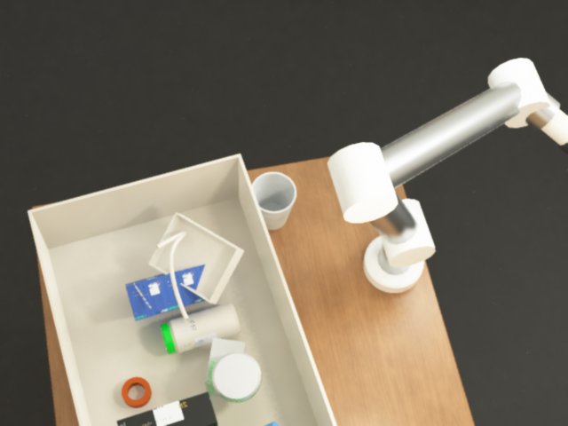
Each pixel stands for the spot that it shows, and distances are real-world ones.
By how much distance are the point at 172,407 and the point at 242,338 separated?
0.304 m

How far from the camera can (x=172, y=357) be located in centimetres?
178.5

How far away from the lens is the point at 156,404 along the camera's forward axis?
1745mm

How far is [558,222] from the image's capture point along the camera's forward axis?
2763 mm

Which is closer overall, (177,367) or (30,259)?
(177,367)

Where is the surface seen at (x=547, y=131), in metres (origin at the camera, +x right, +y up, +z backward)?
(0.490, 0.151, -1.781)

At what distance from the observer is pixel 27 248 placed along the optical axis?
2659 millimetres

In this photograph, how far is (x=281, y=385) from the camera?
1770 millimetres

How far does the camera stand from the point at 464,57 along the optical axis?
3001mm

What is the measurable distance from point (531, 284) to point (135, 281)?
130.9 centimetres

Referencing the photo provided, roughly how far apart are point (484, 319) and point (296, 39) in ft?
3.446

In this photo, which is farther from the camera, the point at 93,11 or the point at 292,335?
the point at 93,11

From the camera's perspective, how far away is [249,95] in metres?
2.907

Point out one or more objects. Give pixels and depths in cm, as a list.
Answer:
- box [163,292]: 173.2 cm
- cup [274,198]: 191.7 cm

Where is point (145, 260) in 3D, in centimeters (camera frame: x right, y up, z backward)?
(-27.1, -9.3, -186.7)

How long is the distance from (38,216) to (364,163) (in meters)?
0.637

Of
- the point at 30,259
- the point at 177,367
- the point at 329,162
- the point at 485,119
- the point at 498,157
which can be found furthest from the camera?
the point at 498,157

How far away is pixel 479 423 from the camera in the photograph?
2497mm
